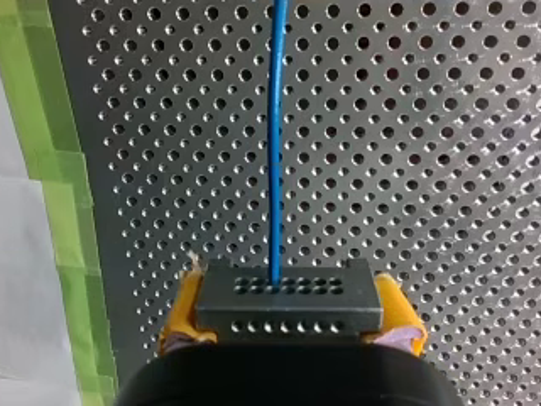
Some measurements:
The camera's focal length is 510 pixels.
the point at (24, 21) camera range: 36 cm
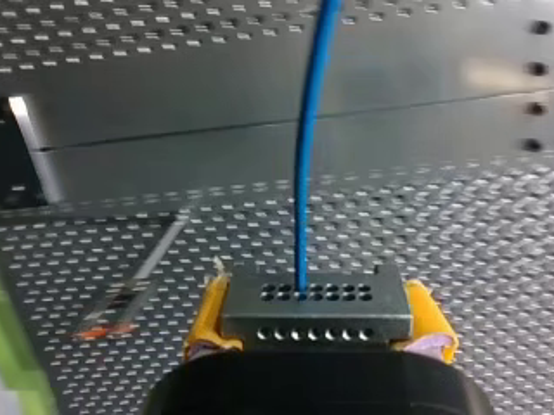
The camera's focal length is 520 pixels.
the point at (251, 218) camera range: 47 cm
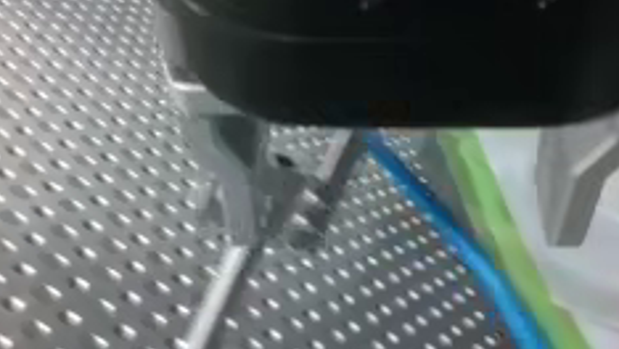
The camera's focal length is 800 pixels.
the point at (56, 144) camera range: 39 cm
